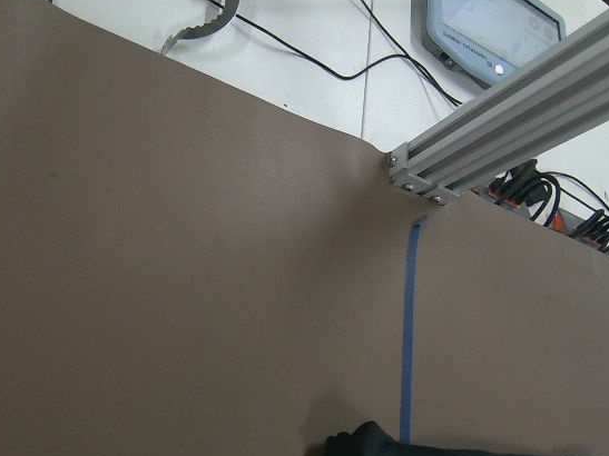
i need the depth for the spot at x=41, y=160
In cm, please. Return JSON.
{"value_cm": 31}
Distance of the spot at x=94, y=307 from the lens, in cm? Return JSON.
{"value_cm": 30}
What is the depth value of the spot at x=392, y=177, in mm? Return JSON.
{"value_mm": 447}
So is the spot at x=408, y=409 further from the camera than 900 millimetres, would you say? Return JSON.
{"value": false}
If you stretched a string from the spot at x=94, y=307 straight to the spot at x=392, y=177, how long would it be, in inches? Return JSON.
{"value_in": 10}
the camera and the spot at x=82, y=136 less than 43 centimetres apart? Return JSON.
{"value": true}
